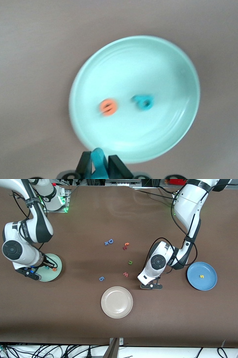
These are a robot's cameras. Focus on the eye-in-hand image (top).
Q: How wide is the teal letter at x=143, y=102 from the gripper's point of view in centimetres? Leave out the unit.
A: 2.9
